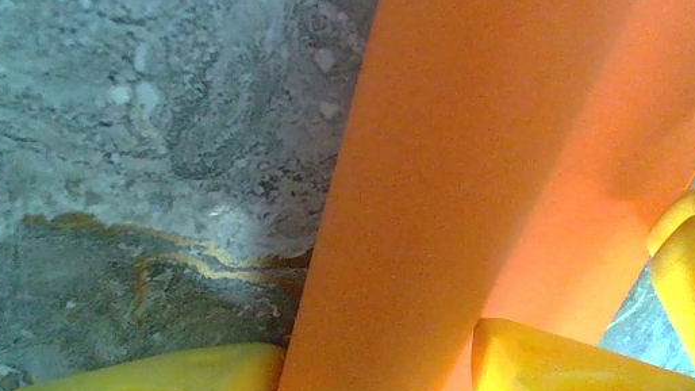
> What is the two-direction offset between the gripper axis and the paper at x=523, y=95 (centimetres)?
right: 2.1 centimeters and up: 4.8 centimeters
